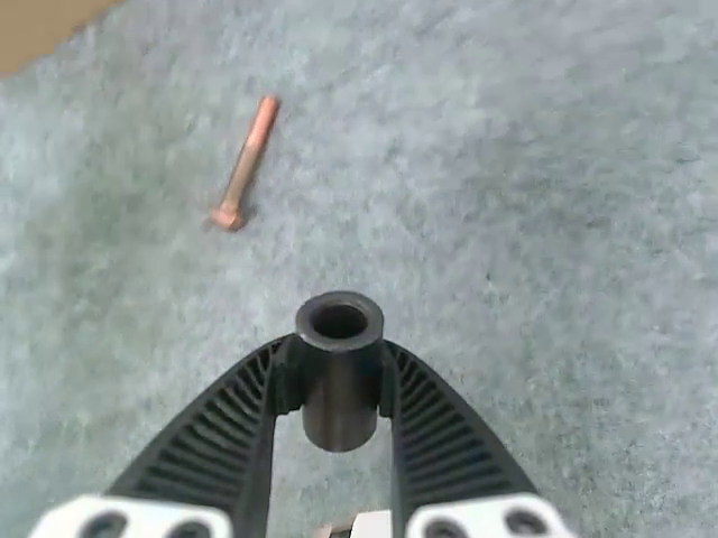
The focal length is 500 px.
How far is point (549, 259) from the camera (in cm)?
25.8
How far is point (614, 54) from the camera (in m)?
0.262
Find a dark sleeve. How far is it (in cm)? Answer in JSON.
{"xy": [339, 405], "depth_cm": 11.9}
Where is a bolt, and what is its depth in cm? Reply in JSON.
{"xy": [245, 181], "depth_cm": 26.8}
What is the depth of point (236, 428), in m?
0.095
